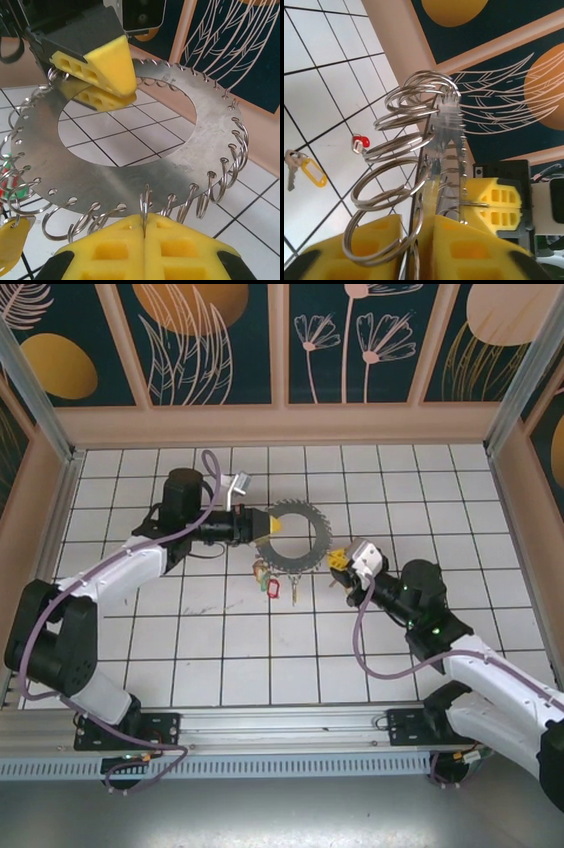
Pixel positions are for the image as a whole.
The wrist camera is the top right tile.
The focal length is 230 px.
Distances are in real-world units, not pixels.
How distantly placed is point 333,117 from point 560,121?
59.9cm

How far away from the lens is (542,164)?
28.39 inches

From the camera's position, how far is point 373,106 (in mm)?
512

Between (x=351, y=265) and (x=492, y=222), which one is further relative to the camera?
(x=492, y=222)

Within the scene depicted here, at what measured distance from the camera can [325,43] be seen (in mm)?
416

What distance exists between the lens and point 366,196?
402 mm

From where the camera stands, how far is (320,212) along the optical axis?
30.9 cm

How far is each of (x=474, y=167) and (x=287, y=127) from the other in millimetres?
249

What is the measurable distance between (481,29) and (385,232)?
2.133 feet

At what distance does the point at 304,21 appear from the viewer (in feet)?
1.258

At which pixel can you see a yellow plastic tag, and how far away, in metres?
(306, 171), 0.304 metres

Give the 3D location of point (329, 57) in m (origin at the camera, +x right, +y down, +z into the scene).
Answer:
(-0.176, -0.154, 0.417)

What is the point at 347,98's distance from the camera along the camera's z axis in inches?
17.09

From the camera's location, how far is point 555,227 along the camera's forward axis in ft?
0.730

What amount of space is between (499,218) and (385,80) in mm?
482

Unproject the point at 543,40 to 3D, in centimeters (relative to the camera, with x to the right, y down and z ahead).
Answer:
(29.9, -24.9, 59.1)

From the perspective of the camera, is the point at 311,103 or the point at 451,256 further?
the point at 311,103

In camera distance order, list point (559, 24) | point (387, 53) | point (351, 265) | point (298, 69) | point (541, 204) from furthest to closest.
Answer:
1. point (387, 53)
2. point (559, 24)
3. point (298, 69)
4. point (541, 204)
5. point (351, 265)
